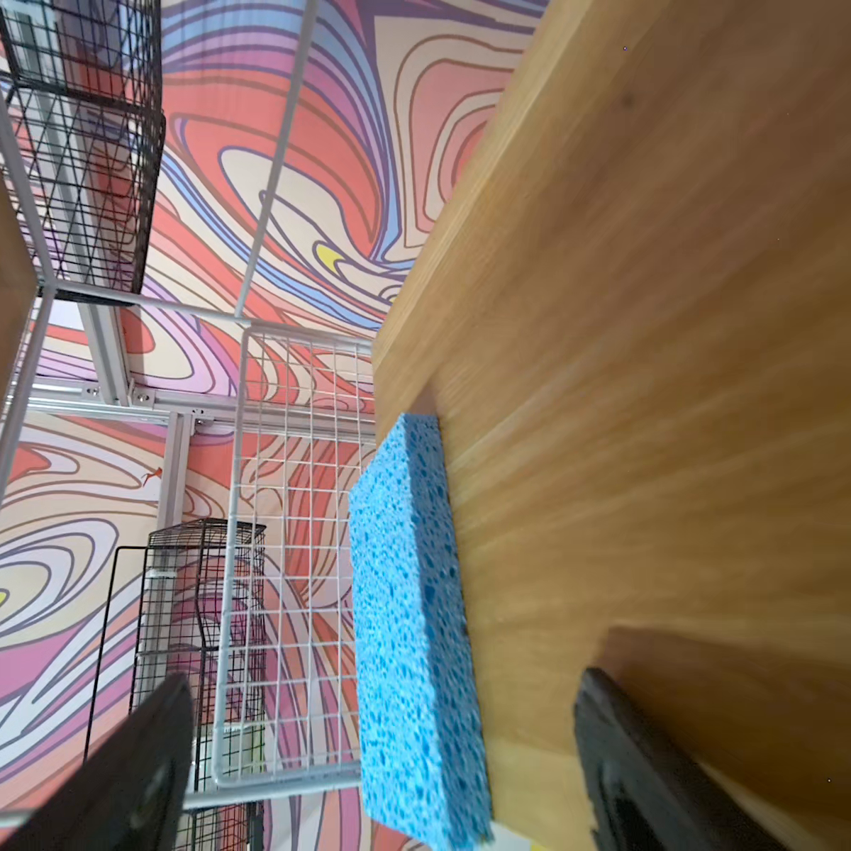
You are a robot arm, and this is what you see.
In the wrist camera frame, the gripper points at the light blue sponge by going down.
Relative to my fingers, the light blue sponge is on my right.
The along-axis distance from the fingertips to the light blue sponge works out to 0.014 m.
